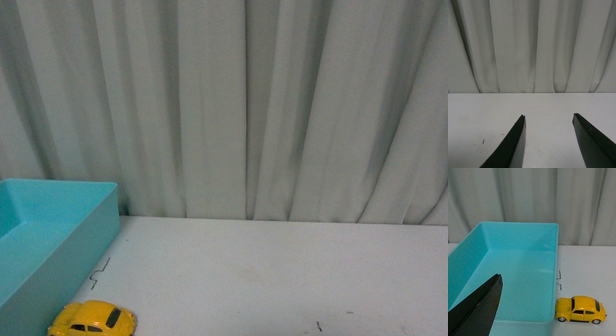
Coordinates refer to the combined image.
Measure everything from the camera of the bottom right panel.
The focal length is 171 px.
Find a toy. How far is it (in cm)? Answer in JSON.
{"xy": [580, 308], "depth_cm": 33.5}
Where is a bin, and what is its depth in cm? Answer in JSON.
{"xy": [523, 281], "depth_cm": 44.3}
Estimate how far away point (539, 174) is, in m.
0.461
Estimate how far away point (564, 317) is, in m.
0.345
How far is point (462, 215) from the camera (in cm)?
54.3
